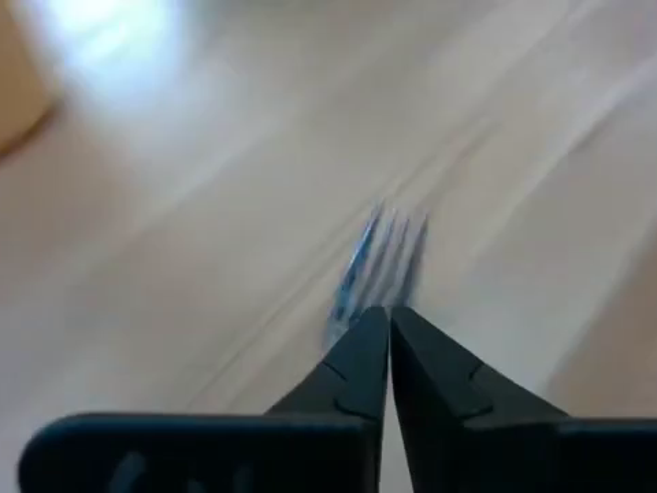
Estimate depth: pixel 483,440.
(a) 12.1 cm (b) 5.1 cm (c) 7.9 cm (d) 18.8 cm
(b) 5.1 cm
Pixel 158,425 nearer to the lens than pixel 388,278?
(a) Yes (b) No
(a) Yes
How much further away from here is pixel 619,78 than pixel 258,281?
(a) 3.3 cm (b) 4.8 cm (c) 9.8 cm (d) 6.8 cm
(b) 4.8 cm
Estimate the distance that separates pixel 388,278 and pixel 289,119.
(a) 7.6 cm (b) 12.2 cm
(a) 7.6 cm
